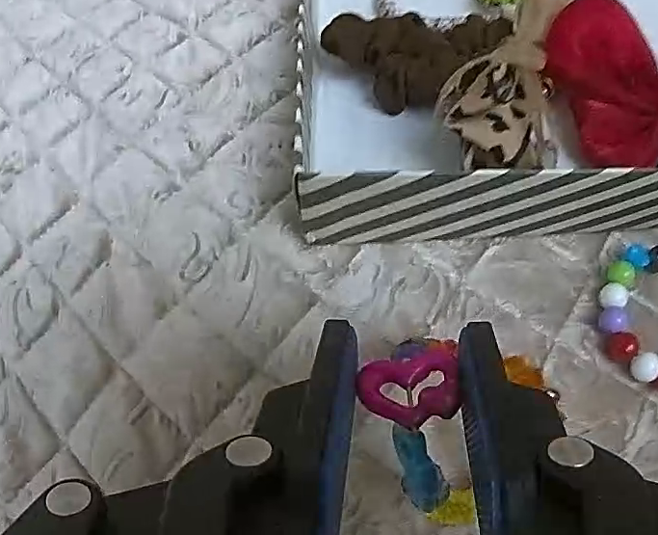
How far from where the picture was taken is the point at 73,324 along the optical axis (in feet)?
0.624

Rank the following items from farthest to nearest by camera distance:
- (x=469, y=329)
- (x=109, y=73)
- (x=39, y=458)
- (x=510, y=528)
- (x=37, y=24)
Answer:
(x=37, y=24) > (x=109, y=73) > (x=39, y=458) > (x=469, y=329) > (x=510, y=528)

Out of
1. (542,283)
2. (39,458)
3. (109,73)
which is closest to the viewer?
(39,458)

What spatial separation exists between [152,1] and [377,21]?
5.69 inches

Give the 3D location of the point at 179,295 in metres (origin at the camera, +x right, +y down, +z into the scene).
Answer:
(-0.050, 0.010, 0.194)

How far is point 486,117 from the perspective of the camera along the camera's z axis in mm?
183

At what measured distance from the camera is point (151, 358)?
182 mm

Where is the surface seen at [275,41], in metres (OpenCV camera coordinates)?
(-0.027, -0.104, 0.262)

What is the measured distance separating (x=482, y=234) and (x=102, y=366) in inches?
5.22

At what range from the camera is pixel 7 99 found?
258mm

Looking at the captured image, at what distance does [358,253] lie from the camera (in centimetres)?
19.8

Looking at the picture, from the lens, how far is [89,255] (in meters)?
0.205

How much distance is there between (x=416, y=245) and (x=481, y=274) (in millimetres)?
24

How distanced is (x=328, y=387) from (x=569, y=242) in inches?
5.09

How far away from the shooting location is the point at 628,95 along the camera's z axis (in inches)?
7.90

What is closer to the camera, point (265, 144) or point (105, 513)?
point (105, 513)

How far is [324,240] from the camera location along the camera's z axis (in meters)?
0.196

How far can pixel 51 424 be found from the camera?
0.171 m

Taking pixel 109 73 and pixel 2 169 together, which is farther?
pixel 109 73

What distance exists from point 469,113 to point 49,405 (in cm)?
16.5

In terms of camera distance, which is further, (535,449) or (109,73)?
(109,73)

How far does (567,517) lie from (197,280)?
150 millimetres

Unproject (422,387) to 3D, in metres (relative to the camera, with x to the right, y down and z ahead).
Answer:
(0.018, 0.024, 0.116)
